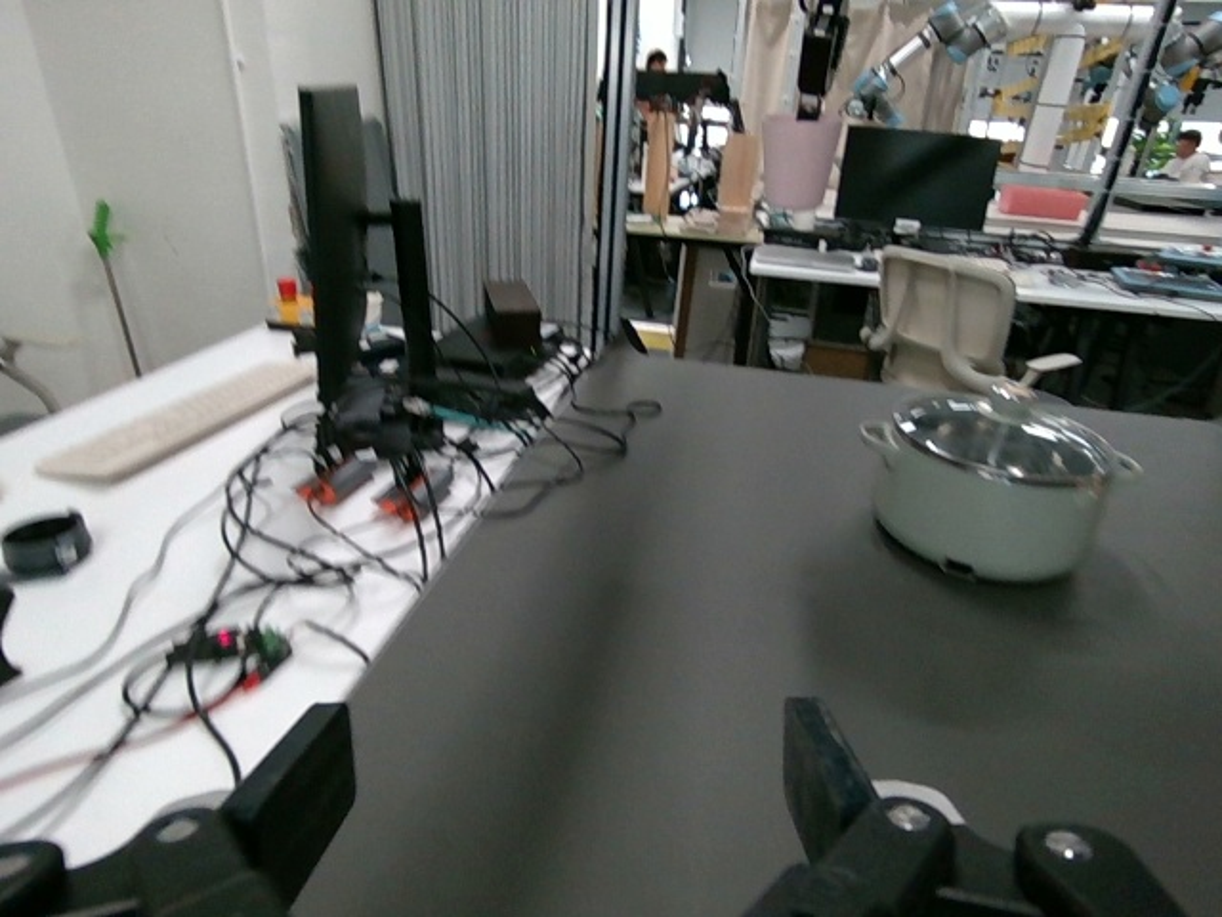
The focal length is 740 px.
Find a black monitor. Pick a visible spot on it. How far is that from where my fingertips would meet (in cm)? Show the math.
Where the fingertips would meet: pixel (570, 746), depth ≈ 16.4 cm
Black monitor: pixel (923, 176), depth ≈ 264.5 cm
Forward = object depth − fingertip depth = 264.5 − 16.4 = 248.1 cm
Right of the fingertips ≈ 111.2 cm
Down from the fingertips ≈ -110.5 cm
Total distance = √(forward² + right² + down²) = √(248.1² + 111.2² + (-110.5)²) = 293.5 cm
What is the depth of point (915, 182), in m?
2.655
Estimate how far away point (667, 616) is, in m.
0.741
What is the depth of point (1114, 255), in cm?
259.1
